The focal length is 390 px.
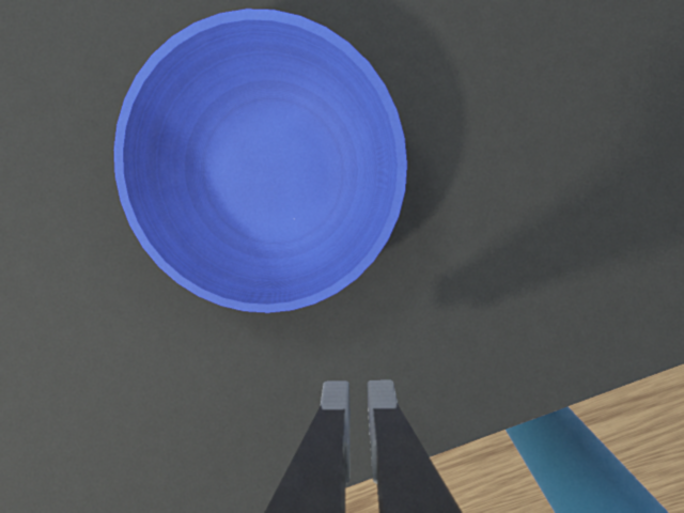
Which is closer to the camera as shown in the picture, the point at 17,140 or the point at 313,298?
the point at 313,298

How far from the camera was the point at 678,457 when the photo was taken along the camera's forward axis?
80.6cm

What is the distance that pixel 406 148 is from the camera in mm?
152

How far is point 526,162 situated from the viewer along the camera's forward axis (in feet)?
0.493

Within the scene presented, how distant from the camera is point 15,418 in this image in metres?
0.181

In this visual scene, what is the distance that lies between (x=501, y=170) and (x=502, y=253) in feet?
0.109

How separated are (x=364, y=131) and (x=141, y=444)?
17.1cm

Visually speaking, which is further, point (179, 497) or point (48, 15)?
point (179, 497)

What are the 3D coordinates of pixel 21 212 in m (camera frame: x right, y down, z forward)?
(-0.136, -0.019, 0.164)

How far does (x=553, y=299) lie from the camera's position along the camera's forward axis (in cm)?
15.9

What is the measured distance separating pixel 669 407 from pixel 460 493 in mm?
463

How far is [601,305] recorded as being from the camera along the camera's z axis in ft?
0.519

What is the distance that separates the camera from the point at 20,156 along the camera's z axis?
0.525ft

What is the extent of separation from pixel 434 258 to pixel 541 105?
7.0 cm

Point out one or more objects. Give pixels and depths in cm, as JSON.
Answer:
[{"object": "bowl", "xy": [260, 160], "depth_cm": 15.1}]

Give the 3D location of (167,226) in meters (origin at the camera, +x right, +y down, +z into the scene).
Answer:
(-0.065, -0.011, 0.143)

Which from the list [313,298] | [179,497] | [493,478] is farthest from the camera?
[493,478]

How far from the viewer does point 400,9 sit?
14.3 centimetres
